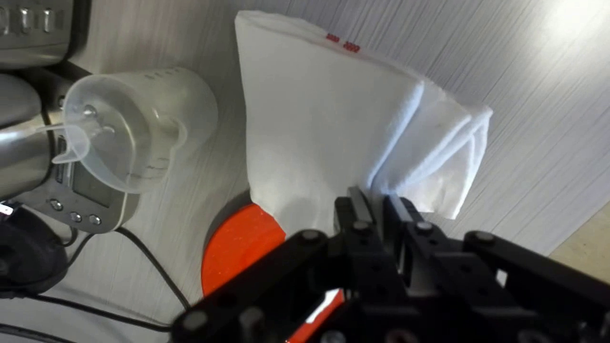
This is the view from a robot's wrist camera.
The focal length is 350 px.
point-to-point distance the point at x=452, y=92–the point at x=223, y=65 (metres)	0.174
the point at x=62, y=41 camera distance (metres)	0.268
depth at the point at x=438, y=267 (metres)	0.105
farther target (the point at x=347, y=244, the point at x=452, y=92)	point at x=452, y=92
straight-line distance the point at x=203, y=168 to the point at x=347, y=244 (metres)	0.236
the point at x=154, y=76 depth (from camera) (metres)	0.240
